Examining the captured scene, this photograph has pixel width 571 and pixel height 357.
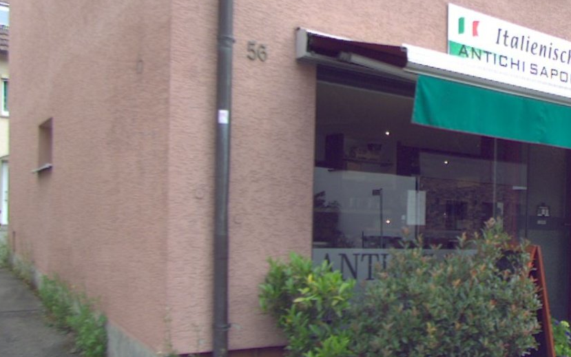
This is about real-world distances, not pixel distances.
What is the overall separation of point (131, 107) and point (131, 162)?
1.35 ft

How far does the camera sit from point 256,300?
16.2 ft

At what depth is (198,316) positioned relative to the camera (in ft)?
15.5

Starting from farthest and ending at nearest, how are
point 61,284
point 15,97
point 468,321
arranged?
point 15,97
point 61,284
point 468,321

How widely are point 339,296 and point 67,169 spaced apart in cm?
420

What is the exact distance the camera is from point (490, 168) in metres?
7.10

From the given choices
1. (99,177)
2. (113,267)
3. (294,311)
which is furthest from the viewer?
(99,177)

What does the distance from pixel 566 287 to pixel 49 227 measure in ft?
20.2

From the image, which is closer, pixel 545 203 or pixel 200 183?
pixel 200 183

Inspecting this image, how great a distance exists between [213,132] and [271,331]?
4.66 ft

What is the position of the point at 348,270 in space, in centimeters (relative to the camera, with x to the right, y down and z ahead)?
(50, 71, 542)

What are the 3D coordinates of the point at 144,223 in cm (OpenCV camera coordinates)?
(-100, 33, 519)

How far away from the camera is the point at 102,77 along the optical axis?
6.42 m

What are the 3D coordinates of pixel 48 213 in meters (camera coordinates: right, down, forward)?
(-2.71, 0.41, 8.47)

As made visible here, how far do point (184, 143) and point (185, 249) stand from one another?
684 millimetres

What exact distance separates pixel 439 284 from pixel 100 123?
139 inches

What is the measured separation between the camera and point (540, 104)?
15.1 feet

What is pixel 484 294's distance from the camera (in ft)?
14.7

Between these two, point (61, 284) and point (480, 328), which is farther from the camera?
point (61, 284)

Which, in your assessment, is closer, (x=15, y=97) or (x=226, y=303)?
(x=226, y=303)

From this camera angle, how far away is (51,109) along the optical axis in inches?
334

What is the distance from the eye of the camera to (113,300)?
589 centimetres

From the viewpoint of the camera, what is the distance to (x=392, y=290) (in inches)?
166
